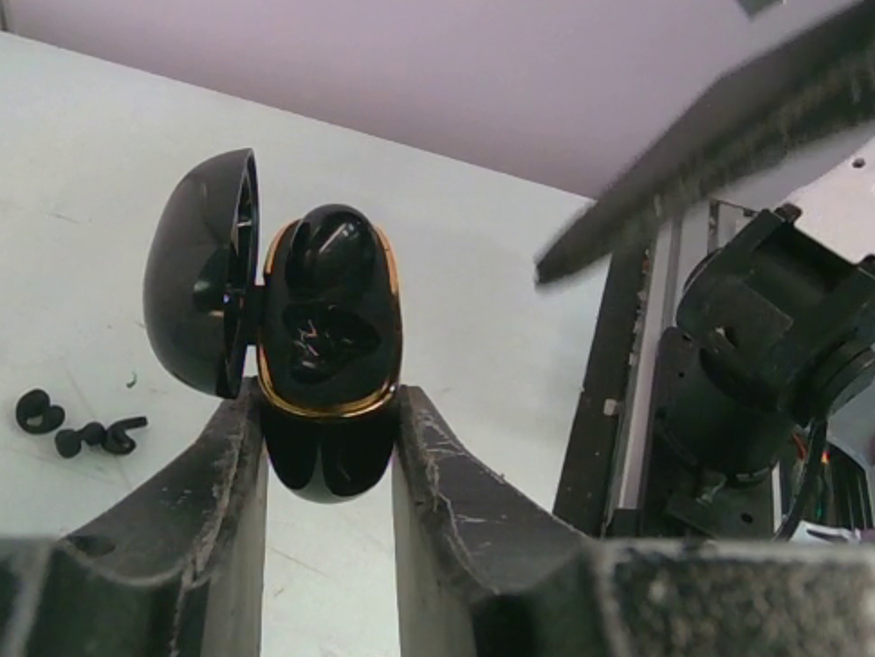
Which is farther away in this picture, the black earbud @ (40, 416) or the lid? The black earbud sits farther back.
